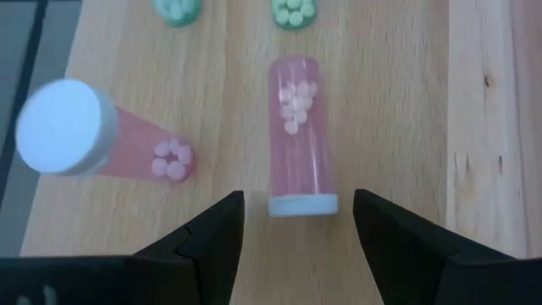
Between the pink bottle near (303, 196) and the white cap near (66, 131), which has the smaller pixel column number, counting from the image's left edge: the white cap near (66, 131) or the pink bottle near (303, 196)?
the white cap
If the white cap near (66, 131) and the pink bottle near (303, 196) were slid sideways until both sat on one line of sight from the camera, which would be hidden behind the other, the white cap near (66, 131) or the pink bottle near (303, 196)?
the pink bottle
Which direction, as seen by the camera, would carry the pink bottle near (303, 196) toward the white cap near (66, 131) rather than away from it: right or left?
left
